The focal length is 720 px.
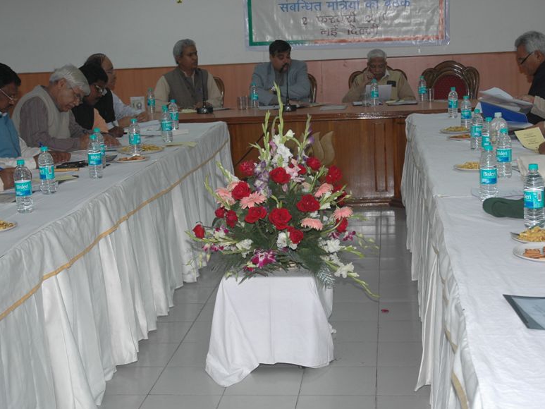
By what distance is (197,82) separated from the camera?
701 cm

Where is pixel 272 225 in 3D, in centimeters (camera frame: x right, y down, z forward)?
(0, 9, 298)

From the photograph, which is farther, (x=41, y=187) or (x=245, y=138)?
(x=245, y=138)

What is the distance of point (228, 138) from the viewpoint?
20.1 ft

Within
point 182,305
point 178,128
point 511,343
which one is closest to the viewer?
point 511,343

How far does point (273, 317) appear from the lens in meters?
3.00

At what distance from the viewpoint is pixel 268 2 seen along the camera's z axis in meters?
8.10

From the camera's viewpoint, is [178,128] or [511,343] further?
[178,128]

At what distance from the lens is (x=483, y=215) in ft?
8.36

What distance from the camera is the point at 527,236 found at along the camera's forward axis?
2.19 meters

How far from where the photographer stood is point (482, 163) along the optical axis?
10.6 ft

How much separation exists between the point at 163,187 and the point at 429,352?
1.90m

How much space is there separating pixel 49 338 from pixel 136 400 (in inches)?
20.3

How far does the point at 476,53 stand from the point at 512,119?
3.51 m

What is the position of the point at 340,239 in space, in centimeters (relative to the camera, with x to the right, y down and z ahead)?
(30, 15, 313)

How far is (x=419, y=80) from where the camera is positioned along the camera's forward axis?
8.00 metres

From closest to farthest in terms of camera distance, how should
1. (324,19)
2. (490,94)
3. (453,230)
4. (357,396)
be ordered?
(453,230)
(357,396)
(490,94)
(324,19)

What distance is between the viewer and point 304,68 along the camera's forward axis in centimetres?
694

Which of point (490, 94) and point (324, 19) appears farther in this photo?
point (324, 19)

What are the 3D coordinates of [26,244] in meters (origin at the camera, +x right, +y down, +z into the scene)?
(-0.82, 0.13, 2.43)

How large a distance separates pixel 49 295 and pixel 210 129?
3.11m

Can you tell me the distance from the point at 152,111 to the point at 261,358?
4.00 metres

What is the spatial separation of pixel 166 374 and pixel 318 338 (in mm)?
694
